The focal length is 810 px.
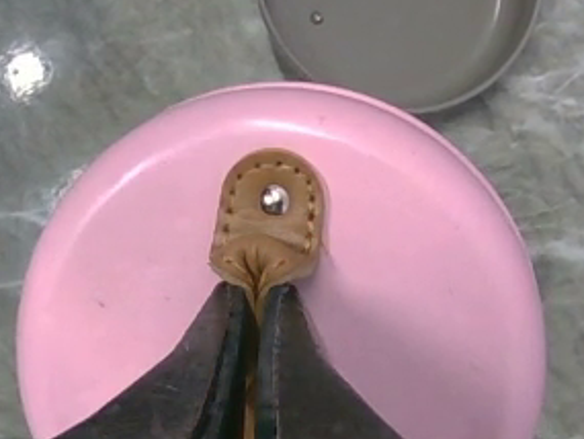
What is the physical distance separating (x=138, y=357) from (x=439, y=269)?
2.34 inches

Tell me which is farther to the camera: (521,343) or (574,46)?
(574,46)

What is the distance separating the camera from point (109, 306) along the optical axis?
15.5 centimetres

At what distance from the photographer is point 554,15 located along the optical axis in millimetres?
322

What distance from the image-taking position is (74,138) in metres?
0.340

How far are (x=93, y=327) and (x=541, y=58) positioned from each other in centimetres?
23.3

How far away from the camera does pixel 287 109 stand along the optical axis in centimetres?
15.4

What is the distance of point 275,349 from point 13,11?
285 millimetres

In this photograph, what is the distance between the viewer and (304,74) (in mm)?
306

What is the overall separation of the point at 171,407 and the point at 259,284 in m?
0.053

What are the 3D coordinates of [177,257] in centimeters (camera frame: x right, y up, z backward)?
(-2.2, -0.7, -15.4)

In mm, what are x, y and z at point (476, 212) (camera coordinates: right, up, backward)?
(35, 1, -152)

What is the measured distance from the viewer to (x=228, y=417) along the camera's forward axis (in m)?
0.086

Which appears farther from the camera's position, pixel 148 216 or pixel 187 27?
pixel 187 27

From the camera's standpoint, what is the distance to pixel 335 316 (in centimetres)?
14.9

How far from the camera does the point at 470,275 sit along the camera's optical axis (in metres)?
0.151

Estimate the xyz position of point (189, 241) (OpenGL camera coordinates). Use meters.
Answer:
(-0.020, -0.004, -0.153)

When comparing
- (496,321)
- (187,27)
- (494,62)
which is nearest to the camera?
(496,321)

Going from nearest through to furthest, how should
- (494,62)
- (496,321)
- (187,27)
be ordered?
1. (496,321)
2. (494,62)
3. (187,27)

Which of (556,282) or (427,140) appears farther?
(556,282)

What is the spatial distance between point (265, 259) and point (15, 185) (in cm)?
23.2

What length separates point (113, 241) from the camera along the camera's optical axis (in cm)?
15.5

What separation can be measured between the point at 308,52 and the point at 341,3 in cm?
2.4
